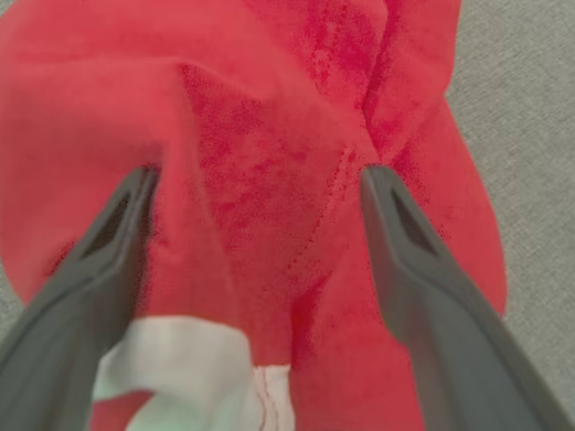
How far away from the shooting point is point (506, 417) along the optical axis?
0.067 meters

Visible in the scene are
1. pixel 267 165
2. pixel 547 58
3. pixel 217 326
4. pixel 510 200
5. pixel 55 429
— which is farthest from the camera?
pixel 547 58

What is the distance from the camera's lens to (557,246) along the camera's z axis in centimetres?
21.2

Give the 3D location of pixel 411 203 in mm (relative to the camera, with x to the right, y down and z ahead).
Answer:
(22, -2, 98)

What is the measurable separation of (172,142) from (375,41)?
0.084m

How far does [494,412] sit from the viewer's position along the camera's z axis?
0.223 ft

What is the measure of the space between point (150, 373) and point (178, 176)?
0.036m

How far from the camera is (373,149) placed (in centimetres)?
16.2

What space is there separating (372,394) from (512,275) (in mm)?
91

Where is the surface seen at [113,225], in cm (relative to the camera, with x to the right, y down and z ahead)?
(-3.1, 0.2, 9.3)

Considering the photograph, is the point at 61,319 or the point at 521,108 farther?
the point at 521,108

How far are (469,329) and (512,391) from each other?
0.39 inches

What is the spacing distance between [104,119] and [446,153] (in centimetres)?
10.9

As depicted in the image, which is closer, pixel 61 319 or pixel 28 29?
pixel 61 319

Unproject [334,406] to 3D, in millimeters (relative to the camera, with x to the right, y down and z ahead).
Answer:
(12, 48, 141)

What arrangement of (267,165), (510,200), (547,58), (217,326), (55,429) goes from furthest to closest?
(547,58) > (510,200) > (267,165) > (217,326) > (55,429)

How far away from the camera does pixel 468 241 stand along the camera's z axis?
0.543 feet

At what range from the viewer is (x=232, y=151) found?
120 millimetres

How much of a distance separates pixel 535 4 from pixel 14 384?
0.900 feet

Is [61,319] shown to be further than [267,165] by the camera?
No

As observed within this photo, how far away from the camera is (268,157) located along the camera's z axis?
0.411ft

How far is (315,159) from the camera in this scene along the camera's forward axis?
132mm

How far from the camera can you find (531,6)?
0.840 ft
